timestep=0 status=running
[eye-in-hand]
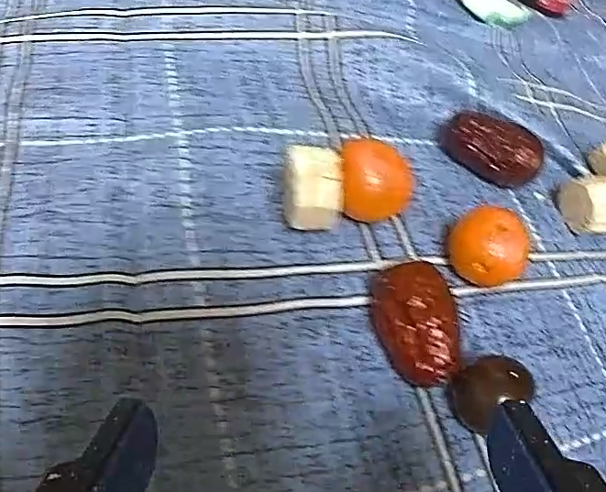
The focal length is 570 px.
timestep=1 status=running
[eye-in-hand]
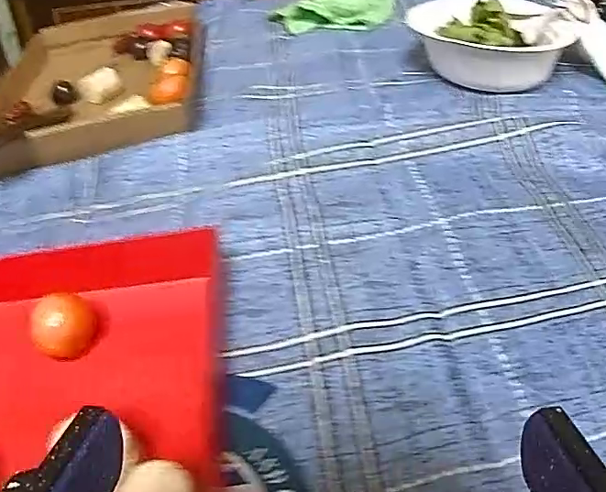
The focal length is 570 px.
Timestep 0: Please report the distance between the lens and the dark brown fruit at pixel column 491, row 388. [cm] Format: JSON {"result_cm": 17.2}
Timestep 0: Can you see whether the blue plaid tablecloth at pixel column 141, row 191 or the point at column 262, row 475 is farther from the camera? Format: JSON {"result": "blue plaid tablecloth at pixel column 141, row 191"}
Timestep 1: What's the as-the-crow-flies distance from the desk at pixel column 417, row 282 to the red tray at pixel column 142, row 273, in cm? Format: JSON {"result_cm": 14.9}
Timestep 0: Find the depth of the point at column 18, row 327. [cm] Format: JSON {"result_cm": 16.1}
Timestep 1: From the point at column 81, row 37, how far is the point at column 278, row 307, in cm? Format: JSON {"result_cm": 52.8}
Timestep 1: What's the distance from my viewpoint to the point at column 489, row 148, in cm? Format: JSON {"result_cm": 37.5}
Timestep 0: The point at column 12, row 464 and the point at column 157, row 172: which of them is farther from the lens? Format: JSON {"result": "point at column 157, row 172"}
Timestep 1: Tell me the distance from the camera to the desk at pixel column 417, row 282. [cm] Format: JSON {"result_cm": 28.9}
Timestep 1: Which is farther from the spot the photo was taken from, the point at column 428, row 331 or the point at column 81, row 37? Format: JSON {"result": "point at column 81, row 37"}
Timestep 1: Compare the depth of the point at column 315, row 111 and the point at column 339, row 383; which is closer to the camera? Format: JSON {"result": "point at column 339, row 383"}
